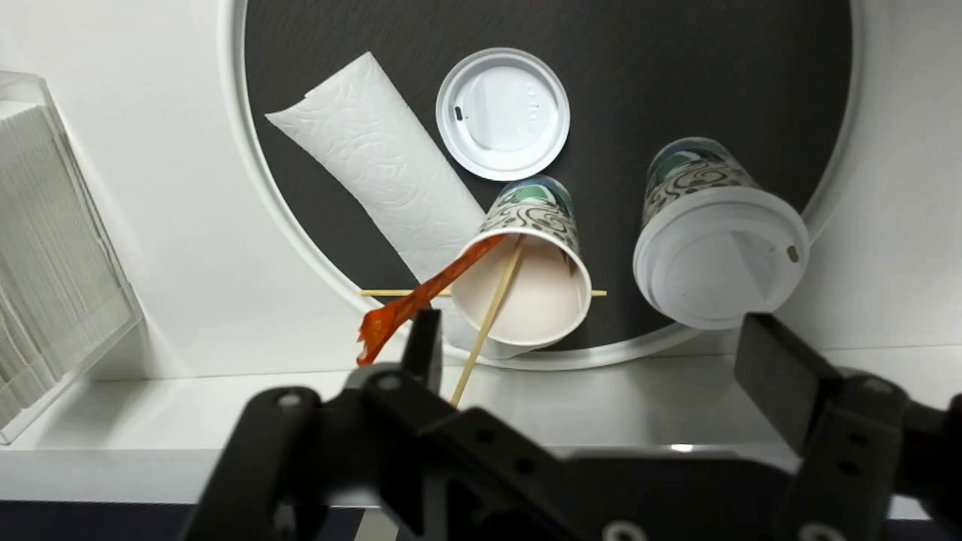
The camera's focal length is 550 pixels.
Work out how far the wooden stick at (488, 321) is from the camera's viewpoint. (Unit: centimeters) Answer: The depth is 35.9 centimeters.
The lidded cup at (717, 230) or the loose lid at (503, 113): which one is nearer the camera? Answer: That's the lidded cup.
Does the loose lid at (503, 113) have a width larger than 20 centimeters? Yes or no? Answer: no
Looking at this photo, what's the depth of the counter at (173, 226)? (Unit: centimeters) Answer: Maybe 50.6 centimeters.
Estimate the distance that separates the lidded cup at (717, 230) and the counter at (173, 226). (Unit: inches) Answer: roughly 18.2 inches
